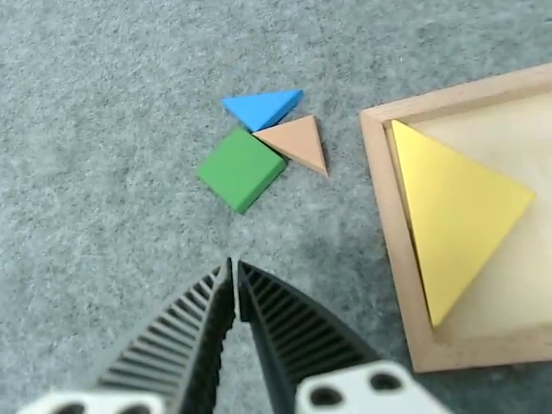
In this image, the depth of the spot at pixel column 422, row 240 is roughly 16.3 centimetres.
The 3D distance between the tan triangle located at column 297, row 142 and the spot at pixel column 169, row 364 comes to 13.8 centimetres.
The camera's distance to the spot at pixel column 208, row 40 comes out to 25.4 centimetres.
Weighing the spot at pixel column 469, row 396 against the blue triangle located at column 263, row 107 for camera distance, the nearer is the spot at pixel column 469, row 396.
The depth at the green square located at column 242, row 168 is 20.1 centimetres.
From the lens, the tan triangle located at column 297, row 142 is about 19.7 centimetres away.
The Euclidean distance from the green square located at column 242, row 168 to the blue triangle located at column 263, row 107 measures 3.8 centimetres.
The spot at pixel column 431, row 22 lies at roughly 21.4 centimetres from the camera.
